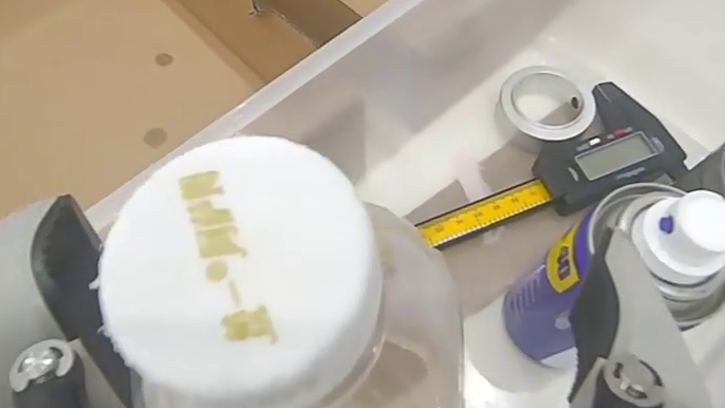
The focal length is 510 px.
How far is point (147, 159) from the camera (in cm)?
27.5
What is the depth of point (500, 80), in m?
0.288
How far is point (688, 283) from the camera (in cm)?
12.9
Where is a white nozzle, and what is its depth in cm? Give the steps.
Position in the image: (684, 237)
Edges: (666, 198), (710, 275)
Size in the image = sqrt((710 - 666)**2 + (275 - 198)**2) = 89 px
Physical size ~ 2.2 cm
Depth = focal length * physical size / size in the image = 510 * 2.2 / 89 = 12.6 cm
